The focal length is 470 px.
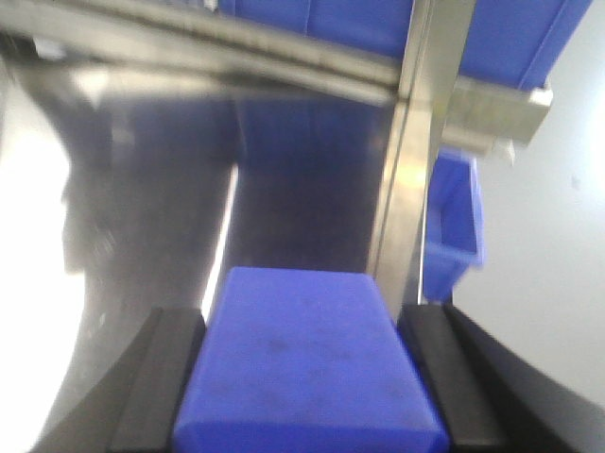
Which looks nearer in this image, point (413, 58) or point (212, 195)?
point (212, 195)

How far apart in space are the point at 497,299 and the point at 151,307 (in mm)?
1098

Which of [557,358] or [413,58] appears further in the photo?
[557,358]

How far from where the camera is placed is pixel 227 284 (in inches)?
4.55

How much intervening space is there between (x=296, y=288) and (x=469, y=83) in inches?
21.60

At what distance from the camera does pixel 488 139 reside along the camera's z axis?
63.7 centimetres

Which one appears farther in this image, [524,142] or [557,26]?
[524,142]

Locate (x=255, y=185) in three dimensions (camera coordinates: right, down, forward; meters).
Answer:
(-0.048, -0.026, 0.460)

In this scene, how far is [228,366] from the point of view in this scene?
8.3 centimetres

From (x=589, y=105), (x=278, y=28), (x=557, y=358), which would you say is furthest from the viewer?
(x=589, y=105)

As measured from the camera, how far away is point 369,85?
0.605 m

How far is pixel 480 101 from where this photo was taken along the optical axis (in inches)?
23.50

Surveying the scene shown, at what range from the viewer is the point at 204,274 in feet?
1.246

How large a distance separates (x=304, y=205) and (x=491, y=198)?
1.180 metres

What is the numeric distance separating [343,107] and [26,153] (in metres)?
0.349

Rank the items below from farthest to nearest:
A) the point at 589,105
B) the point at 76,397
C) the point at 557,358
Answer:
the point at 589,105 > the point at 557,358 > the point at 76,397

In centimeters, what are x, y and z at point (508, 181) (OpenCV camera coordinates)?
(66.0, -9.6, 152.8)

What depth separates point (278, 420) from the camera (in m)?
0.071

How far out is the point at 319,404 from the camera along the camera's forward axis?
2.94 inches

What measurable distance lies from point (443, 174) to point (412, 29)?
66.8 cm

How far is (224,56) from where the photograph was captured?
60.5 cm

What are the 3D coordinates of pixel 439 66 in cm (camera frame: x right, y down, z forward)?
(15.3, -16.6, 53.6)

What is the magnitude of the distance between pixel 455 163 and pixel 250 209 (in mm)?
764
